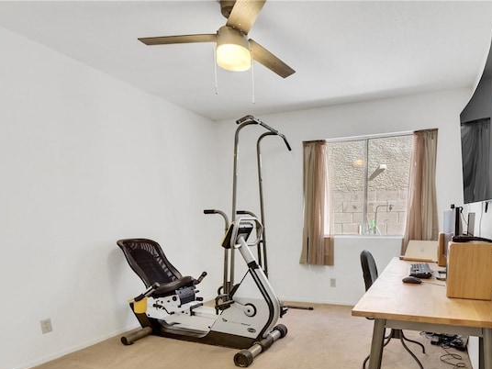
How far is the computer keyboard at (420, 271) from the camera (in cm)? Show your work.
Edge pixels: (409, 271), (432, 271)
True span ≈ 16.3 cm
Apparent span = 432 - 409 = 23 px
Focal length ≈ 330 px
Depth = focal length × true span / apparent span = 330 × 16.3 / 23 = 233.9 cm
